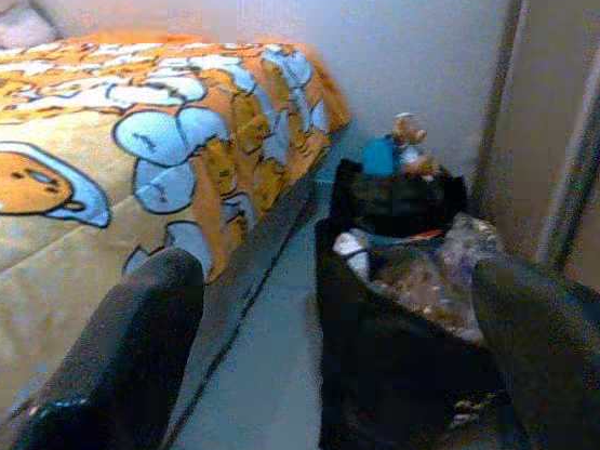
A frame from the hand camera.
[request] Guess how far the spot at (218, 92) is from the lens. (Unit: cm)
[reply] 76.8 centimeters
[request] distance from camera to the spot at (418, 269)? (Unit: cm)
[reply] 74.2 centimeters
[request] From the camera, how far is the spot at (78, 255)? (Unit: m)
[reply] 0.443 meters
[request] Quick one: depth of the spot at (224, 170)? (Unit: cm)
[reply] 71.5 centimeters
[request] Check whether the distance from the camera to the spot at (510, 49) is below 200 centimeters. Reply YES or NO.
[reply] YES
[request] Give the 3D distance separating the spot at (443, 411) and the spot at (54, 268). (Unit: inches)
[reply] 22.0 inches
